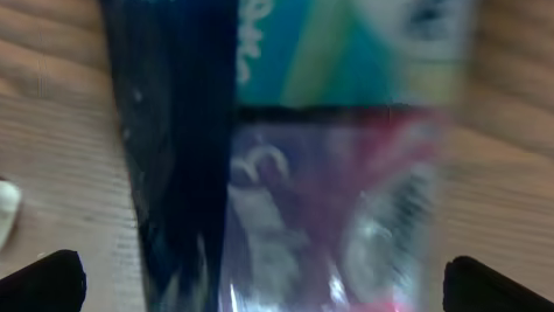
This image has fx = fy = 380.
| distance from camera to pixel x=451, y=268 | 0.09 m. |
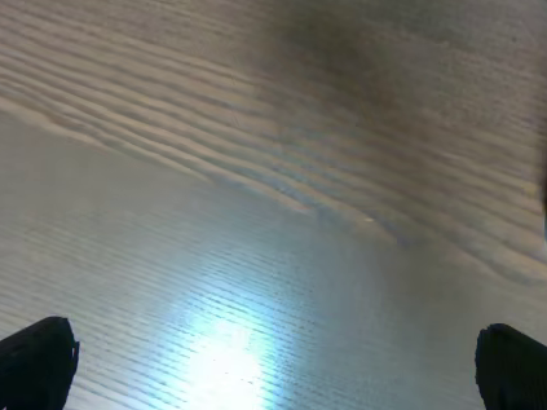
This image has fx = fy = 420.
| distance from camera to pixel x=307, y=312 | 0.30 m. |
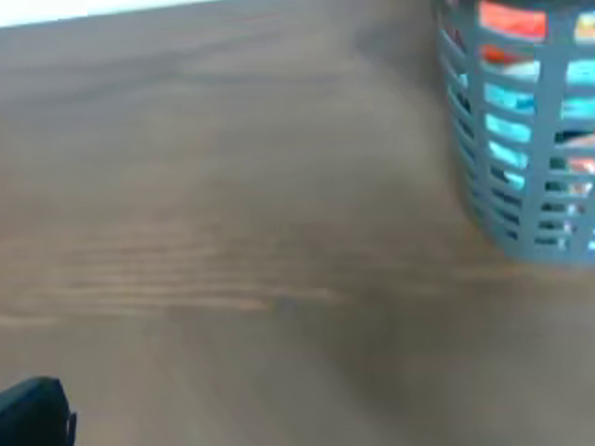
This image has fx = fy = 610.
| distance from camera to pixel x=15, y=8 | 0.66 m. |
